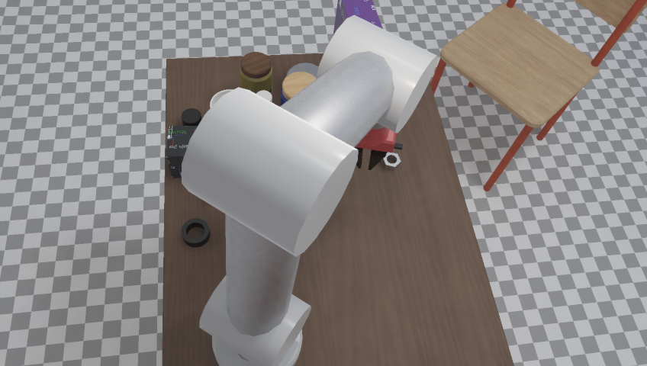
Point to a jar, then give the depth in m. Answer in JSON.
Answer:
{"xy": [256, 72], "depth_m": 1.042}

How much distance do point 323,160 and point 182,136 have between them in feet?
2.02

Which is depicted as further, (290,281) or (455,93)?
(455,93)

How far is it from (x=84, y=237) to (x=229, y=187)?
1677mm

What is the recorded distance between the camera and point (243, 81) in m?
1.07

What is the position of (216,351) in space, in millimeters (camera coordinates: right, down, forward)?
(-167, 264, 849)

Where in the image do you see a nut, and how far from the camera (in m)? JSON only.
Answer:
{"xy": [393, 158], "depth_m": 1.097}

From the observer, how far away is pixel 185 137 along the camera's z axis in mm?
995

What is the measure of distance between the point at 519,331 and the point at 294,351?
1293mm

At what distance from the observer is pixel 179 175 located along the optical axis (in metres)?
1.03

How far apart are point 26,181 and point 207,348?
1.49 meters

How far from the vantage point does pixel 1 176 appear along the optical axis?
6.637ft

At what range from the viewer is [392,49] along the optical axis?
0.66 meters

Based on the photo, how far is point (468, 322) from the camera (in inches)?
37.20

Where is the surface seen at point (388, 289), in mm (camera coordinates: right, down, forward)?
(115, 188, 963)

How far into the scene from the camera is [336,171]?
0.45 m

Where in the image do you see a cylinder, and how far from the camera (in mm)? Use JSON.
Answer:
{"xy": [191, 117], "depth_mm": 1072}

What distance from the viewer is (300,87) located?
1008mm

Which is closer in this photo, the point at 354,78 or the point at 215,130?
the point at 215,130

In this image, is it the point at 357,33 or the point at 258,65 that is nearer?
the point at 357,33
